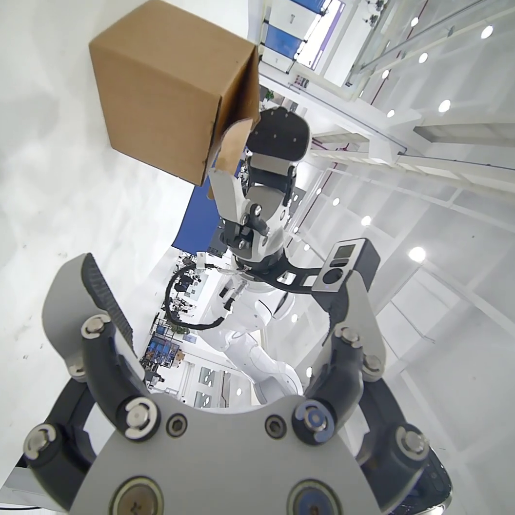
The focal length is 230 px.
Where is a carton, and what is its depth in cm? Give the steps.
Pixel: (161, 93)
Endpoints: (90, 53), (251, 125)
Apparent size = sqrt((251 - 90)^2 + (125 - 53)^2) = 176 px
Actual size ≈ 10.7 cm
Distance from the camera = focal length * actual size / apparent size = 230 * 10.7 / 176 = 14.0 cm
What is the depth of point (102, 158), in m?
0.19
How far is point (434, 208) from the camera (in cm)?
763.5
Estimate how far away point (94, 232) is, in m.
0.23
